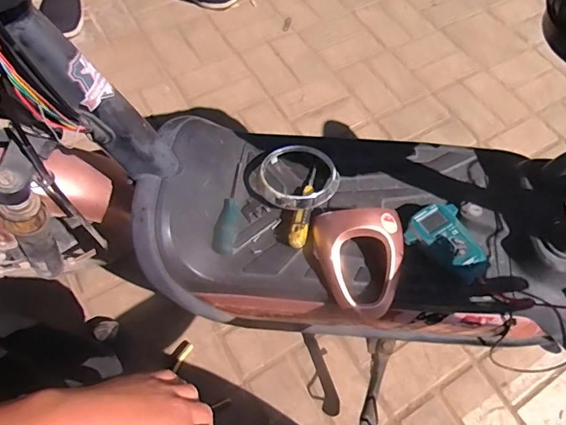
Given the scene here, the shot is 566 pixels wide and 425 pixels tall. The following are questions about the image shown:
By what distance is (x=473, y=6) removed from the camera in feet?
4.364

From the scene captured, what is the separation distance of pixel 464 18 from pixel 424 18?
12.8 centimetres

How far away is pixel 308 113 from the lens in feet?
3.660

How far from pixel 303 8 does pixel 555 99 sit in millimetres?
774

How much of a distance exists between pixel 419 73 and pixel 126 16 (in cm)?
88.8

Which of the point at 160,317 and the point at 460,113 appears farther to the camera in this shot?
the point at 460,113

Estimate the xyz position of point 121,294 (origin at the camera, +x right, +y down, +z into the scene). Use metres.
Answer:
(-0.320, 0.163, 0.875)

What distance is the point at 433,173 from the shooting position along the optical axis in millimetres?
612

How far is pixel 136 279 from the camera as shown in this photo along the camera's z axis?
0.886 metres

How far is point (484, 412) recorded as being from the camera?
0.774 meters

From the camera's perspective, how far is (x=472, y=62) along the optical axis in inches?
47.23

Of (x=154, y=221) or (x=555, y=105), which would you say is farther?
(x=555, y=105)

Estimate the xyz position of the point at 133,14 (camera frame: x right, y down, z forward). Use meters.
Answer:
(-0.453, -0.601, 1.326)

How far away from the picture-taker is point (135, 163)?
530 mm

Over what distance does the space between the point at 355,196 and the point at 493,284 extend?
213 millimetres

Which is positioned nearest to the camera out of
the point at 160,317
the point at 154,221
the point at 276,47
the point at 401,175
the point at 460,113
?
the point at 154,221

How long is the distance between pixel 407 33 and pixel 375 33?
0.094m

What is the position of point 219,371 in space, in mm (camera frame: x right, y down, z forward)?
(-115, 291, 799)

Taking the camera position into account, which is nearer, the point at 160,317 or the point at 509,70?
the point at 160,317

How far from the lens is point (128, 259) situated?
0.871 m

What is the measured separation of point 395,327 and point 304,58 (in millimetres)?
883

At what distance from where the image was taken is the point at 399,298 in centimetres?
53.8

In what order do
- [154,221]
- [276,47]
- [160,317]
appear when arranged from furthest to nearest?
[276,47] → [160,317] → [154,221]
